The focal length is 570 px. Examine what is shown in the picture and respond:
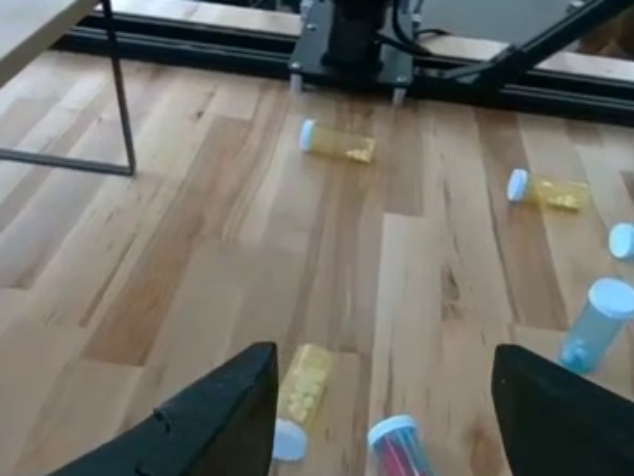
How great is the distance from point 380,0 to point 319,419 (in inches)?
15.85

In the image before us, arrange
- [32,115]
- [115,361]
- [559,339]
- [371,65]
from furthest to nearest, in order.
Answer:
[371,65]
[32,115]
[559,339]
[115,361]

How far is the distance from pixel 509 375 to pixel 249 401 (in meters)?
0.04

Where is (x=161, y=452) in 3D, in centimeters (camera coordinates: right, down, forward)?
(-1.8, 2.4, 6.3)

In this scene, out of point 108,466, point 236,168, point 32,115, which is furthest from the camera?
point 32,115

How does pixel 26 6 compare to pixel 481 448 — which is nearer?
pixel 481 448

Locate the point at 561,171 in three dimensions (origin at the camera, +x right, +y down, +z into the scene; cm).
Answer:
(22.3, -6.0, 50.7)

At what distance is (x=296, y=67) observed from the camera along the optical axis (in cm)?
57.2

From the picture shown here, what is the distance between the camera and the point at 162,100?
0.55 metres

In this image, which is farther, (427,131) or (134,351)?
(427,131)

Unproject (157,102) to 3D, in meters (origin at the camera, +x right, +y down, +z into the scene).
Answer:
(-0.149, -0.127, 0.548)

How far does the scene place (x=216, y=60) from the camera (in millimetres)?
600

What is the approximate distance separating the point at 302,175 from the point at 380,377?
0.20 metres

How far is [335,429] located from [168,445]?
0.820ft

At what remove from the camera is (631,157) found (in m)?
0.53

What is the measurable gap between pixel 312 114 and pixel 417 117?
0.338 feet

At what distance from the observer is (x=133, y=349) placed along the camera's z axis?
333 mm

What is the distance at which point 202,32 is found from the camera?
0.63m

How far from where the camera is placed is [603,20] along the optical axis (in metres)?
0.51

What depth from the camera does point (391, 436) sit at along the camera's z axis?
27.9 centimetres

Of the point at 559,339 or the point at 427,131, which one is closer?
the point at 559,339

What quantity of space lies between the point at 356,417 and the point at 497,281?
0.15m

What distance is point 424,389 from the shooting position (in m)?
0.32
